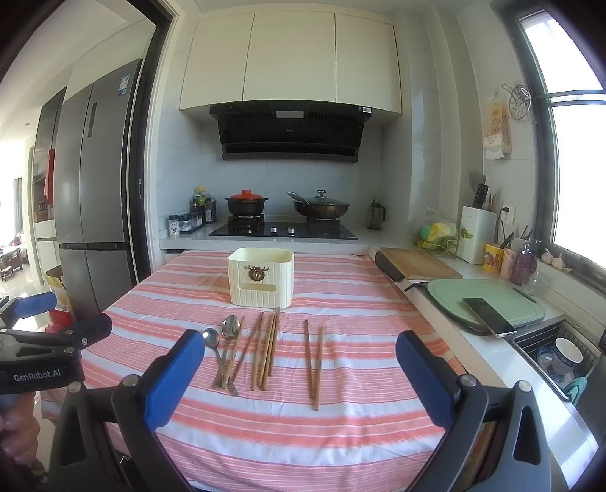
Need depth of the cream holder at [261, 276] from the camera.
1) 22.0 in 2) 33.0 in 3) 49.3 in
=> 1
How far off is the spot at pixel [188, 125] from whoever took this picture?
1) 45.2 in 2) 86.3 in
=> 1
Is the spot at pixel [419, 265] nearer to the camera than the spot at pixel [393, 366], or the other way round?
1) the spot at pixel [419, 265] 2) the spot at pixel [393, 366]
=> 2
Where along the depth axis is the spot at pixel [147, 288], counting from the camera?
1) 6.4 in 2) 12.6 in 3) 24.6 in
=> 3
